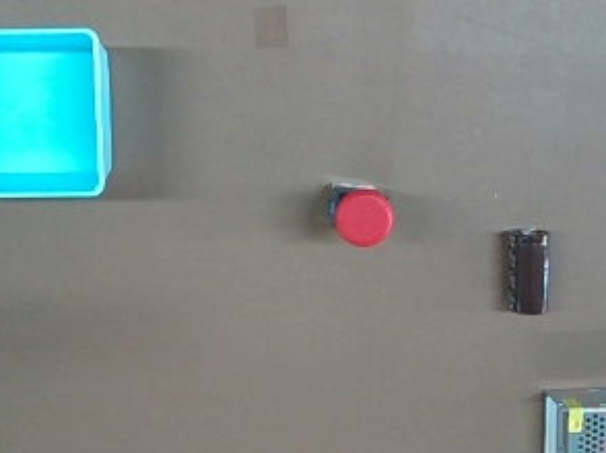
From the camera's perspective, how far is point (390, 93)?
59.4 cm

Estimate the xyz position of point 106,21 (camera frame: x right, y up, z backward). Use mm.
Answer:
(-143, 149, -574)

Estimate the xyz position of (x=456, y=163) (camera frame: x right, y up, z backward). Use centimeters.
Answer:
(11.6, 4.8, -60.6)

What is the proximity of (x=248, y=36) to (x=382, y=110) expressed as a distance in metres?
0.113

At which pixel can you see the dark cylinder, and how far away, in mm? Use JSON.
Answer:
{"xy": [526, 270], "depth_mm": 597}

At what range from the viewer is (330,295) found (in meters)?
0.618

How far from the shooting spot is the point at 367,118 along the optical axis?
0.597m

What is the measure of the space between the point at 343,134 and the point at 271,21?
3.89 inches

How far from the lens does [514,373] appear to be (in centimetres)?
63.6

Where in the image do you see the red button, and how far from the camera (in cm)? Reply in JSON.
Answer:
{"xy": [363, 215], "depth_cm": 53.1}

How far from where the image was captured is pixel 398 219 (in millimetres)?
611

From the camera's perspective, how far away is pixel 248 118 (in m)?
0.592

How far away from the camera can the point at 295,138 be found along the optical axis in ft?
1.956

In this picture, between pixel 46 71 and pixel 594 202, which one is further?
pixel 594 202

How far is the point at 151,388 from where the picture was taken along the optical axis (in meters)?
0.622

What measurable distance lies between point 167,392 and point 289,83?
25.6cm

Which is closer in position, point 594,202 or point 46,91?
point 46,91

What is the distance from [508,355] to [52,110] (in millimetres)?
396
